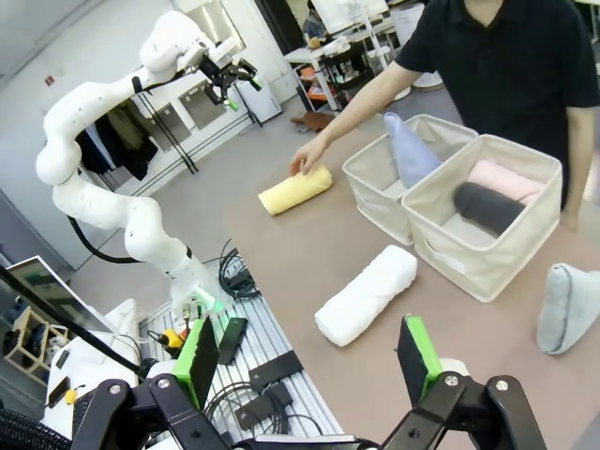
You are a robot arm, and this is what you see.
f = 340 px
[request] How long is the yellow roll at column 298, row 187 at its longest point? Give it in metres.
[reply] approximately 0.212 metres
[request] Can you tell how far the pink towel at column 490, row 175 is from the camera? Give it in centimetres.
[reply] approximately 65.7 centimetres
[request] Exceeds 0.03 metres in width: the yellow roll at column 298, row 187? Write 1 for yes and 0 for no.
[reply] 1
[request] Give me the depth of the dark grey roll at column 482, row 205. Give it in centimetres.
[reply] approximately 63.1 centimetres
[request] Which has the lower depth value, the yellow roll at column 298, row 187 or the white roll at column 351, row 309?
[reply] the white roll
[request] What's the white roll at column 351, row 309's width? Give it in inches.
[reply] approximately 3.1 inches
